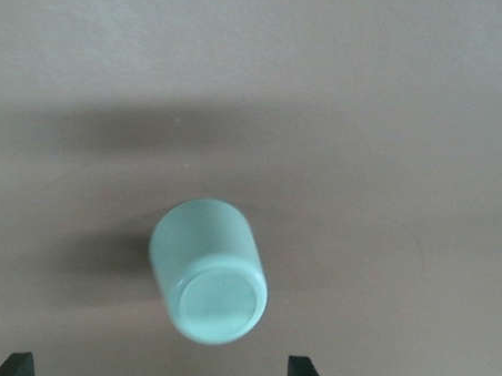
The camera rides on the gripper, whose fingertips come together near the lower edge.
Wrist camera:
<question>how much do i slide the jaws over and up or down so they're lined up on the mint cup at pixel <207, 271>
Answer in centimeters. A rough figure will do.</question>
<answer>2 cm right, 2 cm up.</answer>
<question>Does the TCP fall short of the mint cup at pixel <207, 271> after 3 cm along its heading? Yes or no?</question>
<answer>Yes.</answer>
